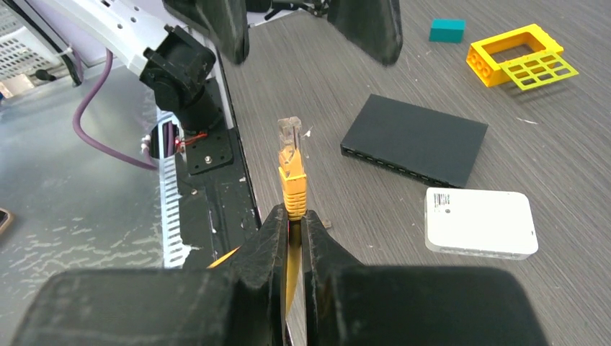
the white box @ [480, 225], width
Answer in m. 0.072 metres.
Depth to the teal brick, please. Answer in m. 0.490 metres.
